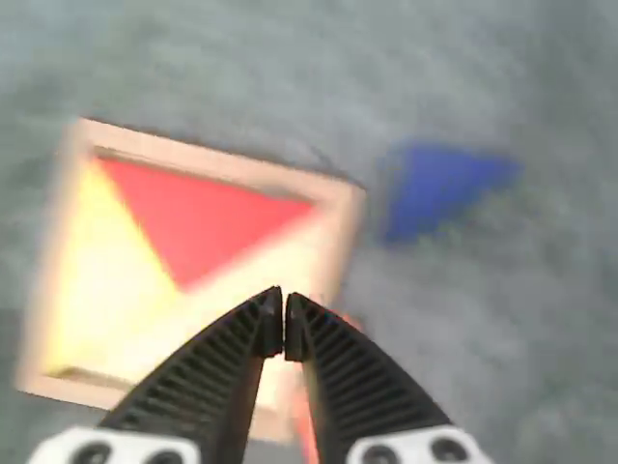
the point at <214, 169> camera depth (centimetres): 18.9
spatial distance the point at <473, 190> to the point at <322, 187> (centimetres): 6.5
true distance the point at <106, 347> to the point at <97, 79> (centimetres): 12.1
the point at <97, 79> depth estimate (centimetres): 19.4
